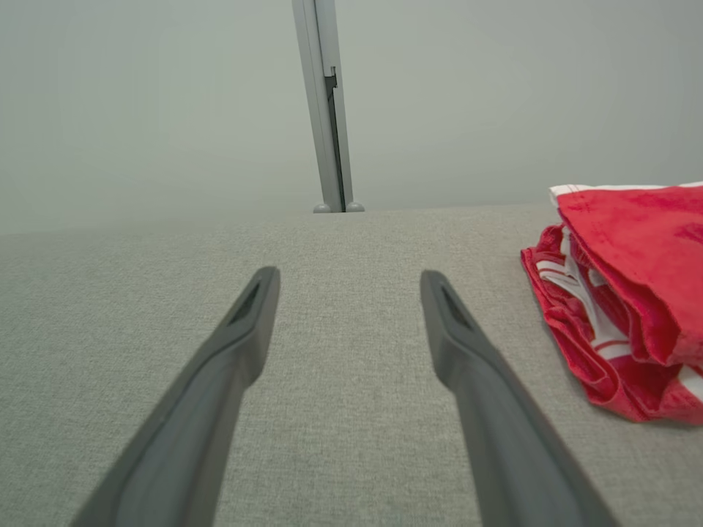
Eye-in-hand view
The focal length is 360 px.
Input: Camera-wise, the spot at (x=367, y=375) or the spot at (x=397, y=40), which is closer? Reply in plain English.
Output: It's the spot at (x=367, y=375).
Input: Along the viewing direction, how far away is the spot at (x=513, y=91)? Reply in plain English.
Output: I'd estimate 0.601 m.
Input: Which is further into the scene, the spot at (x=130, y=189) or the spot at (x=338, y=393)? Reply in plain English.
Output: The spot at (x=130, y=189) is more distant.
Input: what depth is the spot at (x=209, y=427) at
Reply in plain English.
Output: Somewhere near 0.063 m.
